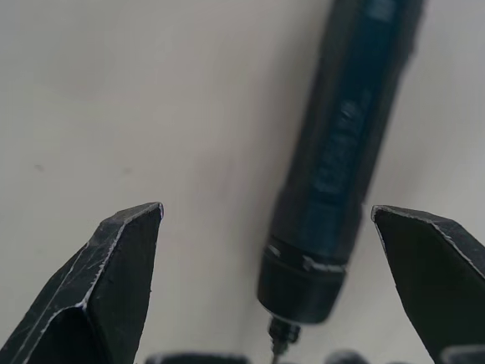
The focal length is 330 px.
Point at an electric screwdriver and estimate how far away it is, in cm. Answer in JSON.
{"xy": [344, 156], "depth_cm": 12.2}
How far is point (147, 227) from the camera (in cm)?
8.9
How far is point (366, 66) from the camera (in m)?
0.123
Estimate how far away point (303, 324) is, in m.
0.136
